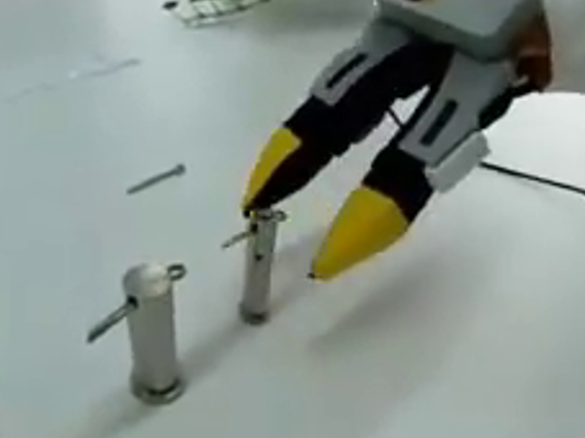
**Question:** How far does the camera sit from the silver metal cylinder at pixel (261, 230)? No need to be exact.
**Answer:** 25 cm.

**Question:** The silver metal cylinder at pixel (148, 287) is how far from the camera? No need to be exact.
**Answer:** 20 cm.

